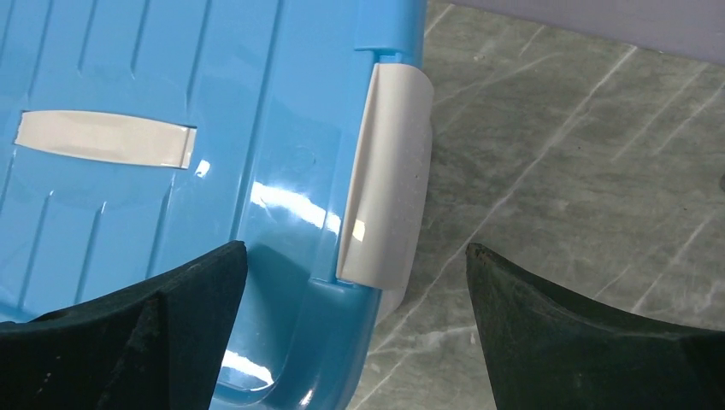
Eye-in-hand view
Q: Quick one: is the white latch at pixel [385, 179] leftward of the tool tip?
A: no
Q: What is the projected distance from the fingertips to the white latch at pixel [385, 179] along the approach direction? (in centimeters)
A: 1.0 cm
